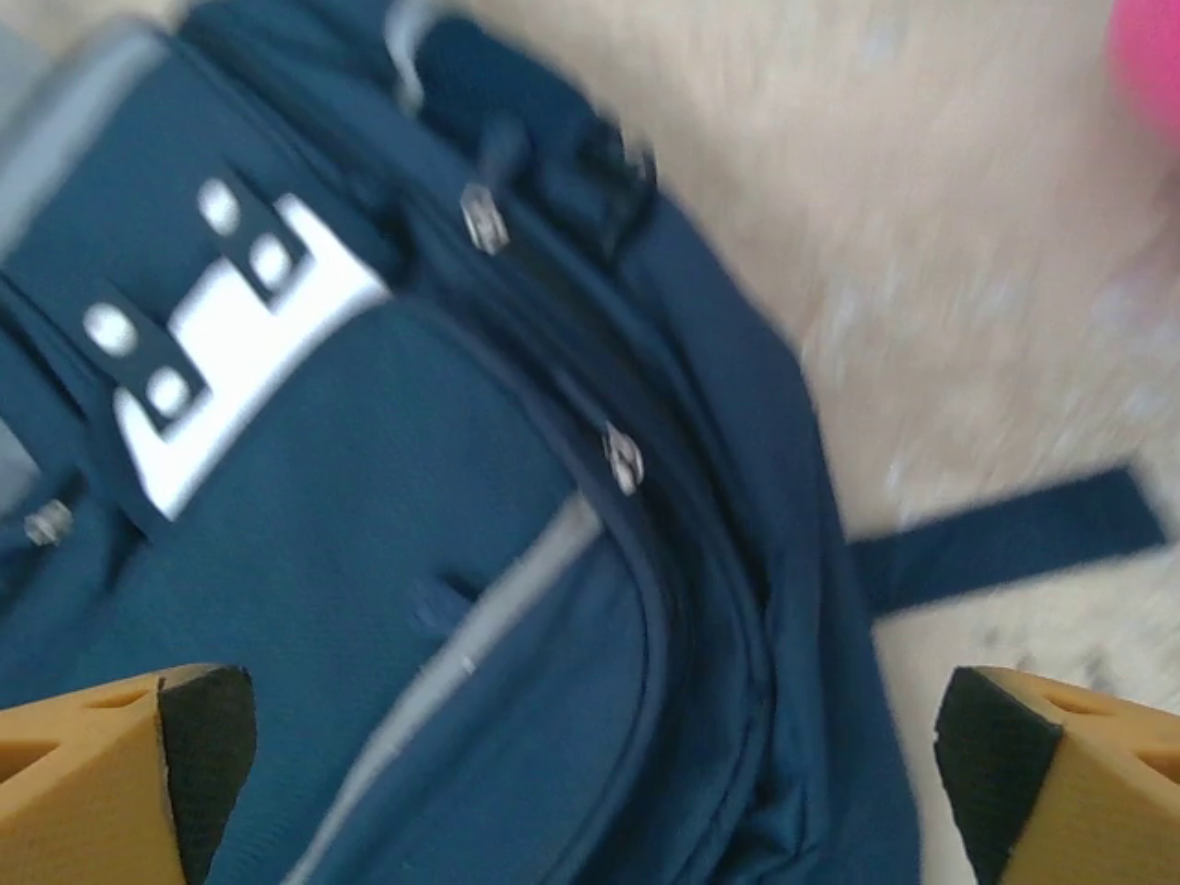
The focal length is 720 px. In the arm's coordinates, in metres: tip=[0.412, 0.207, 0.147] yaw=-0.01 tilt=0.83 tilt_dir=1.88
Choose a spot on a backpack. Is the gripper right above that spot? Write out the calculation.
Backpack: pixel (369, 554)
Where the gripper would land: (720, 696)
Error right in the picture ≈ -0.087 m
Error up in the picture ≈ 0.036 m
Picture right, in the arm's axes = (cos(yaw), sin(yaw)) = (cos(-0.01), sin(-0.01)) = (1.000, -0.010)
Picture up, in the arm's axes = (-sin(yaw), cos(yaw)) = (0.010, 1.000)
Move = error right × picture right + error up × picture up = -0.087 × (1.000, -0.010) + 0.036 × (0.010, 1.000) = (-0.087, 0.037) m
New position = tip + move = (0.412, 0.207) + (-0.087, 0.037) = (0.325, 0.244) m
Distance to move = √((-0.087)² + 0.037²) = 0.095 m
Lined up (within 0.02 m)? 0.095 ≥ 0.02, so no
